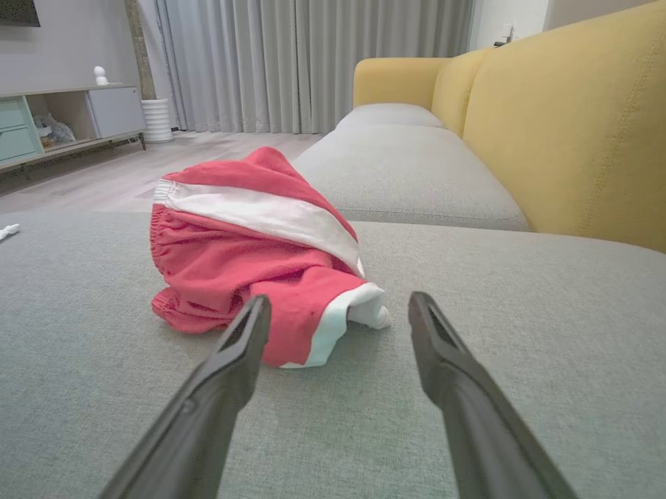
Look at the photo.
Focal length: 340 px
### Looking at this photo, is the point at 429,165 or the point at 649,432 farther from where the picture was taken? Answer in JSON.
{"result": "point at 429,165"}

### So how far away from us is the point at 402,26 in this picture? Answer in cm. Round it. Answer in JSON.
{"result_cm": 321}

### Tell me the distance from the camera to the point at 593,421. Answer in cm. Round it. Answer in JSON.
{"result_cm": 19}

### Guess how far the point at 340,376 is from the lens. Answer in cm. Round it. Answer in JSON.
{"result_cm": 22}

### From the camera, how far is the point at 78,46? Answer in cm. Round it. Answer in JSON.
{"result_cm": 261}

### Tell me the distance from the camera to the point at 320,368. Answer in cm. Round it. Answer in JSON.
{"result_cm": 22}

### Could you work out the distance between the point at 402,26 and the point at 593,421? Answer in cm. Round it. Answer in JSON.
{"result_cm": 371}

